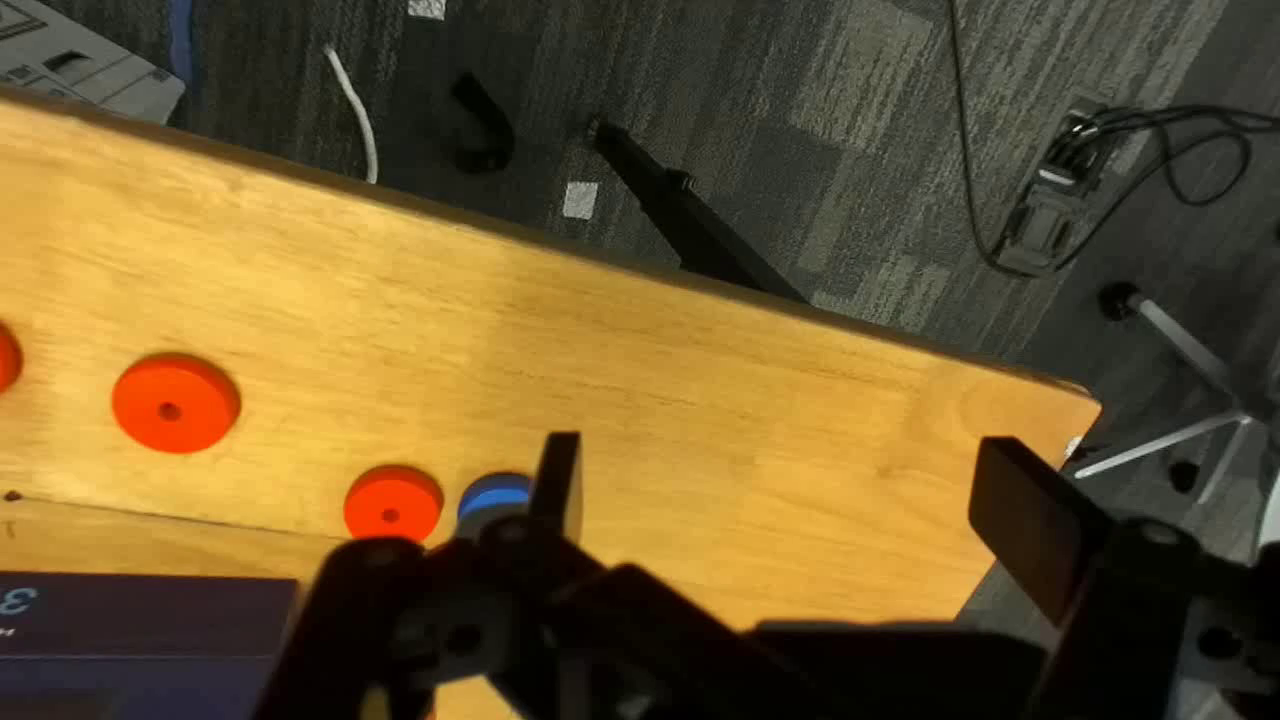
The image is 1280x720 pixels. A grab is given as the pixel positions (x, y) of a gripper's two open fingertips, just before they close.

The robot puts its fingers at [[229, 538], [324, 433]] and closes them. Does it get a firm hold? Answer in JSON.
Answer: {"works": false, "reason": "misses"}

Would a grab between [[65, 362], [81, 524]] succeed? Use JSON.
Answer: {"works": false, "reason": "misses"}

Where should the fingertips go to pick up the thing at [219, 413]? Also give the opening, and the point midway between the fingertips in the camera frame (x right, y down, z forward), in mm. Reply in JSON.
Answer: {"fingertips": [[90, 356], [261, 437]], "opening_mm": 60, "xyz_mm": [-165, 12, 261]}

